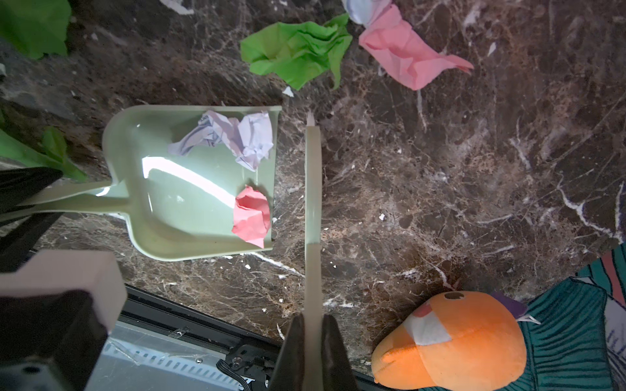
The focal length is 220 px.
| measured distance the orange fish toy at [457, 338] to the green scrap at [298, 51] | 0.29m |
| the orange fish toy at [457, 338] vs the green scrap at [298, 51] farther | The orange fish toy |
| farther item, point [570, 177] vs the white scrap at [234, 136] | Point [570, 177] |
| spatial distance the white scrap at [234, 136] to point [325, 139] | 0.08m |
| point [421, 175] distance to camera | 0.22m |
